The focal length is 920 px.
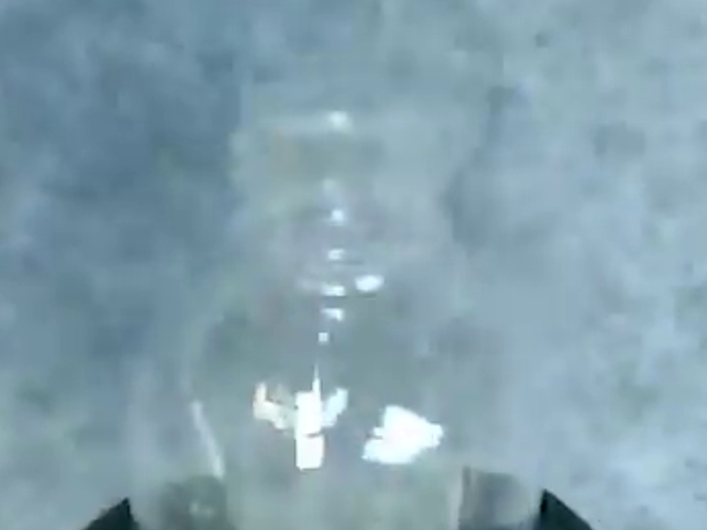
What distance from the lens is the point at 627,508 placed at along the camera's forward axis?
13.0 centimetres

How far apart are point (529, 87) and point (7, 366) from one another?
3.05 inches

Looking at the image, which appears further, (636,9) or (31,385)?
(31,385)

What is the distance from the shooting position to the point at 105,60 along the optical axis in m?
0.11

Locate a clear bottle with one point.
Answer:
[319, 448]

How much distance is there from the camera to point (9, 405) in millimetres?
129

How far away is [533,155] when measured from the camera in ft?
0.37

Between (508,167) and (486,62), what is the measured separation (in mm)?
13

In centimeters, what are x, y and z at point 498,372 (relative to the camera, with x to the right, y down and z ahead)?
(1.9, 1.4, 11.9)

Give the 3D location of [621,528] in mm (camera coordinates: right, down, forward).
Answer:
(39, 38, 131)

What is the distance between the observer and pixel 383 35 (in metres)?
0.11

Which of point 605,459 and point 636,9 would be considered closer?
point 636,9

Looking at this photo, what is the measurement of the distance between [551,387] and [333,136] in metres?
0.04

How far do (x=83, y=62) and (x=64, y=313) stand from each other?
1.29 inches

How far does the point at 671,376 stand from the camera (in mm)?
122

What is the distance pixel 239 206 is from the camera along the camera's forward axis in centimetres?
11.5

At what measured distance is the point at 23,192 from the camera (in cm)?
11.7
